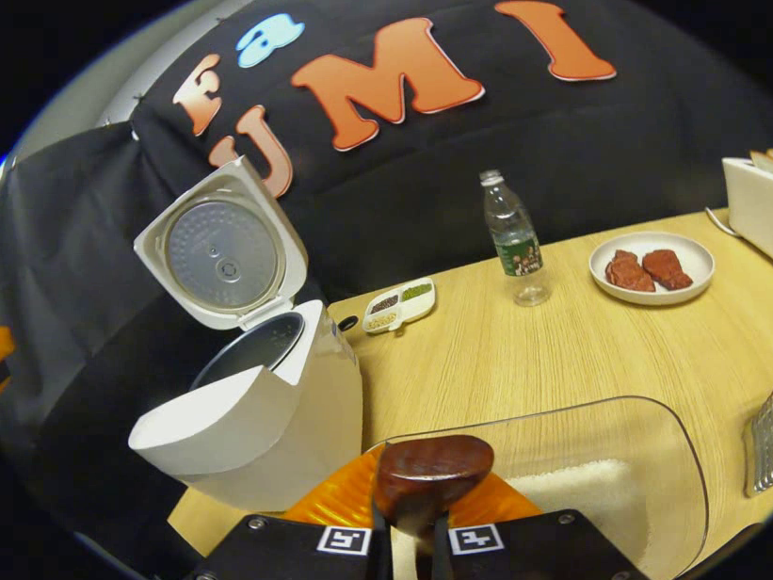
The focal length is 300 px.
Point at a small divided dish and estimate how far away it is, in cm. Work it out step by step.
Position in the image: (402, 303)
Endpoints: (362, 324), (434, 288)
Apparent size = √((434 - 362)² + (324 - 288)²) = 80 px
Actual size ≈ 17.6 cm
Distance from the camera = focal length × actual size / apparent size = 300 × 17.6 / 80 = 66.0 cm
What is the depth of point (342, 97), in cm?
49.3
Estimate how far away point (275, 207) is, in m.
0.339
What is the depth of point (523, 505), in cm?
8.3
